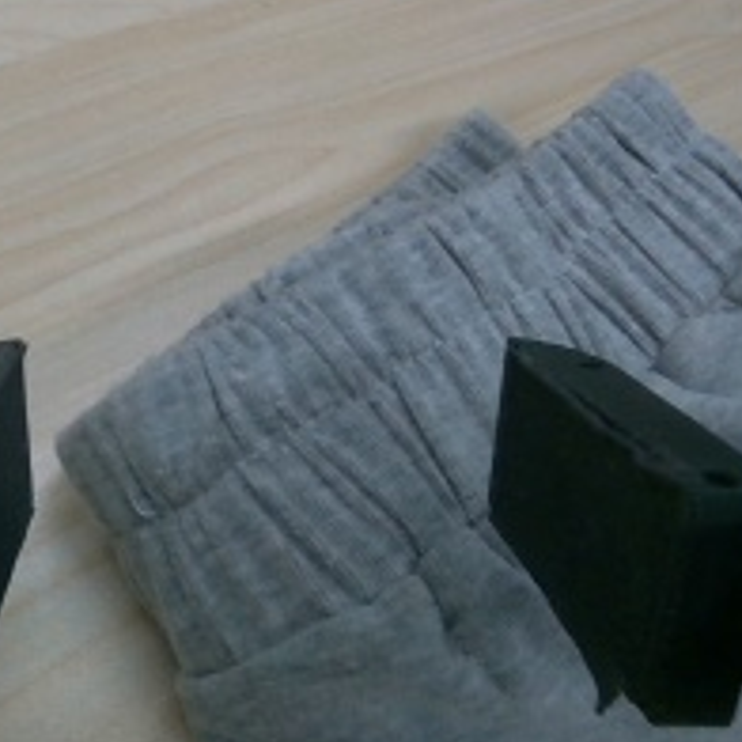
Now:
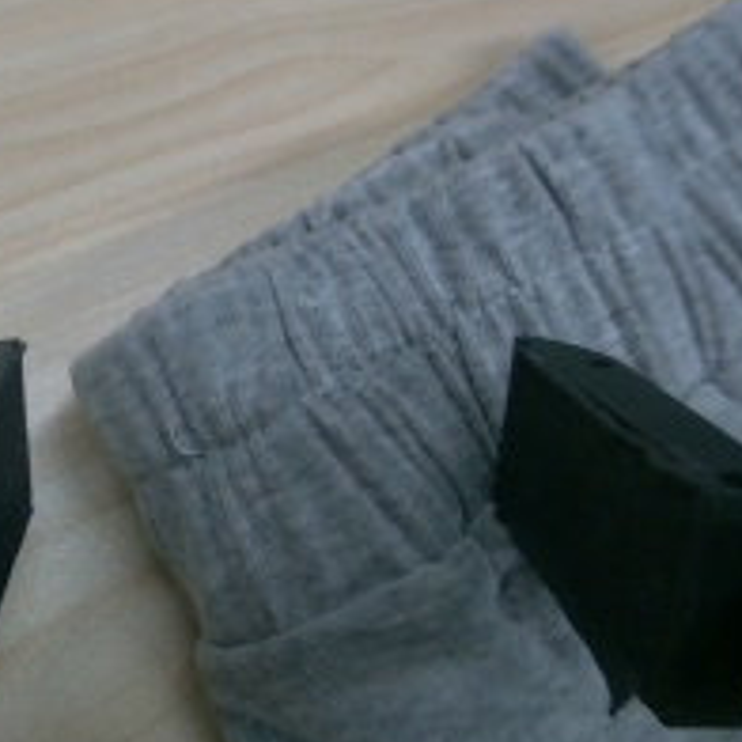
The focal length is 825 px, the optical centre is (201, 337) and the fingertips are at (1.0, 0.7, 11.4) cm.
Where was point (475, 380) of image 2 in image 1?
[418, 421]
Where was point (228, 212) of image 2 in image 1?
[190, 296]
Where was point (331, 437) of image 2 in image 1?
[261, 498]
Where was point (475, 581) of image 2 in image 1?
[401, 624]
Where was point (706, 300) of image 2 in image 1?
[595, 350]
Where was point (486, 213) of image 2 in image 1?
[406, 278]
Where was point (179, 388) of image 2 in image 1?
[133, 461]
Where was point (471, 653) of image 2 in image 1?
[394, 687]
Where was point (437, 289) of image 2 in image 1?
[372, 345]
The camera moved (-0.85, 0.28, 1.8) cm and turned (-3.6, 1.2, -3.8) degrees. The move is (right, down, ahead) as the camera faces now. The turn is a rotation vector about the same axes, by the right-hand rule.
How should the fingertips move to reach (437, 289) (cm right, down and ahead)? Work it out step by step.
Same point in image 1: (372, 345)
Lens distortion: small
Without the rotation = (372, 345) rotated by (3.6, -1.2, 3.8) degrees = (355, 304)
Disparity in x = 355 − 437 = -82 px
Pixels from centre = 355 − 201 = 154 px
Depth = (focal length × move right − pixels from centre × move ahead) ÷ disparity = (825 × (-0.85) − 154 × 1.8) ÷ (-82) = (-701.25 − 277.2) ÷ (-82) = -978.45 ÷ (-82) = 11.9 cm
Right of the camera = (x − centre x) × depth ÷ focal length = (437 − 201) × 11.9 ÷ 825 = 3.4 cm
Down from the camera = (y − centre y) × depth ÷ focal length = (289 − 337) × 11.9 ÷ 825 = -0.7 cm
Offset = (right, down, depth) − fingertips = (3.4, -0.7, 11.9) − (1.0, 0.7, 11.4) = (2.4, -1.4, 0.5) cm
Between the fingers? maybe
